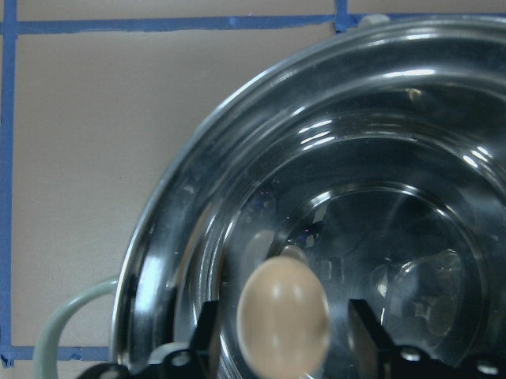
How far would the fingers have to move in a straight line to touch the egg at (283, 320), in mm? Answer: 9 mm
